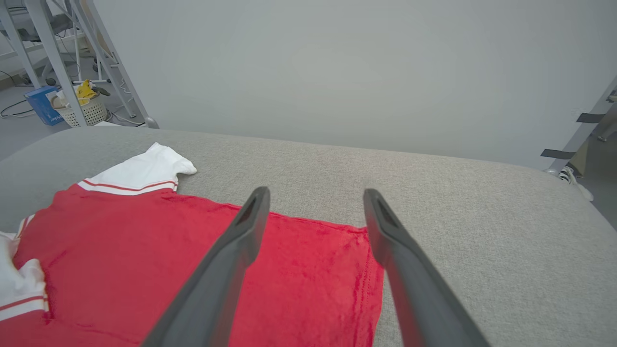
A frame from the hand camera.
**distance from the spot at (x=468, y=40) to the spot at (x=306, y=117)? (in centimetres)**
about 37.5cm

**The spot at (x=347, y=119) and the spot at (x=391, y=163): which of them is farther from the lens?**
the spot at (x=347, y=119)

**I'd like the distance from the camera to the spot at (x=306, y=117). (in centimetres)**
about 62.8cm

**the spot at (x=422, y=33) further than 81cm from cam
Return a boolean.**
false

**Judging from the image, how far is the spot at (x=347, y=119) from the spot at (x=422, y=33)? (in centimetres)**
about 23.4cm

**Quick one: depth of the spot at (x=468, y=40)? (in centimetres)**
about 42.9cm

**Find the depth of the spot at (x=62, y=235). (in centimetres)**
about 28.1cm

